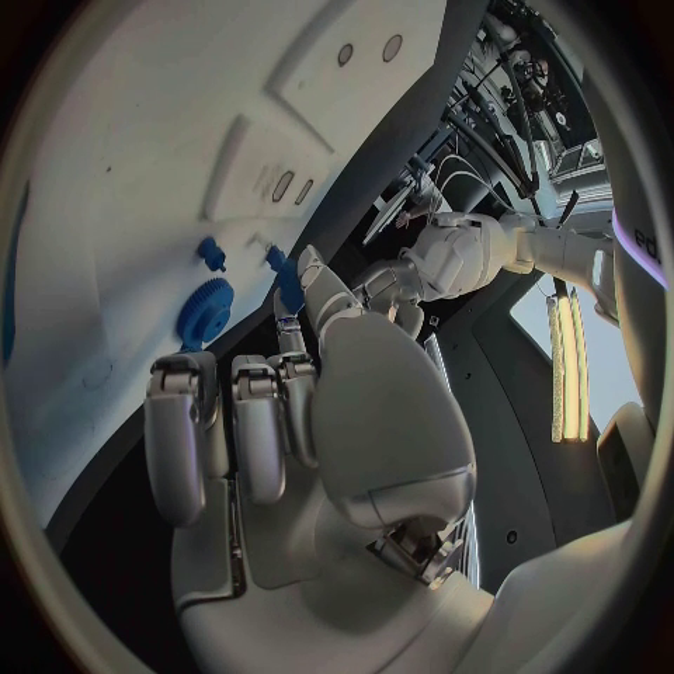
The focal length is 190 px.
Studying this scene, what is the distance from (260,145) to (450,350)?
266.5 cm

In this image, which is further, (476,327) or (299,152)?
(476,327)

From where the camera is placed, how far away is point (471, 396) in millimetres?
1569

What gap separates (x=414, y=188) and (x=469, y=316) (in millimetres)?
1689

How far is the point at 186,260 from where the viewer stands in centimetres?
9.8

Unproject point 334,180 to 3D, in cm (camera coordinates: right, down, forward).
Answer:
(0.4, -15.7, 20.7)

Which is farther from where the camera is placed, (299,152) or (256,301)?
(256,301)

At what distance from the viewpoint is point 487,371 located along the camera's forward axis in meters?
1.53

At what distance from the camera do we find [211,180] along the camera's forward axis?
0.249ft

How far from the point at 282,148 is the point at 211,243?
0.225ft

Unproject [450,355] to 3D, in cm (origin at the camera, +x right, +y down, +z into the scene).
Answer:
(152.1, 19.8, 215.5)

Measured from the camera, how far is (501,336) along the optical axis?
61.51 inches

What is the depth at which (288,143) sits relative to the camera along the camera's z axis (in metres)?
0.10

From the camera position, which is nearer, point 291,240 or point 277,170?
point 277,170

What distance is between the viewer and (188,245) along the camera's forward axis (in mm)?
92

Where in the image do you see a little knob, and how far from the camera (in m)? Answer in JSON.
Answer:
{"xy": [212, 253], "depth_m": 0.106}

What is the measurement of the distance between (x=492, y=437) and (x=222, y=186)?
1.91 metres

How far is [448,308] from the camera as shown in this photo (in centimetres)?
246.5
